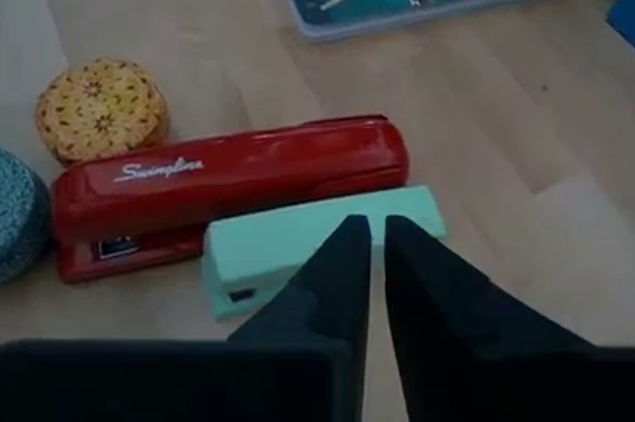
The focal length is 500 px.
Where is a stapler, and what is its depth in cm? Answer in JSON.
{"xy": [225, 193], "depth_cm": 23.1}
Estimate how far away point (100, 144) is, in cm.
24.2
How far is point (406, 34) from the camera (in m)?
0.352
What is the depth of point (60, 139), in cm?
24.1
